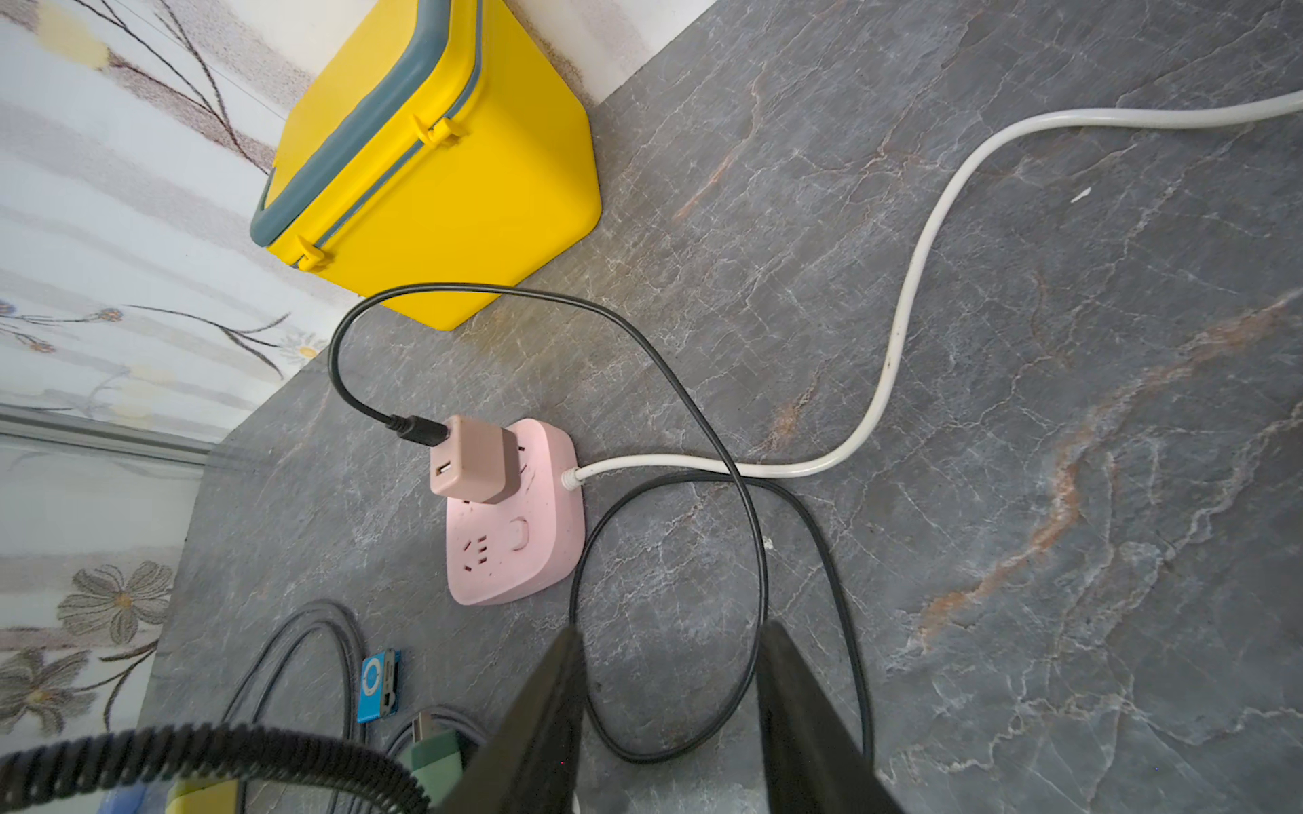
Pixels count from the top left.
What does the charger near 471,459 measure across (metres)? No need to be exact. 0.05 m
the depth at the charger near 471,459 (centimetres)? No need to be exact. 26 cm
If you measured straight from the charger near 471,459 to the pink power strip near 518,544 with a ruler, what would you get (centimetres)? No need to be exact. 5 cm
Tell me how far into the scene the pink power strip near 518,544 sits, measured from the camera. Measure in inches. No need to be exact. 11 in
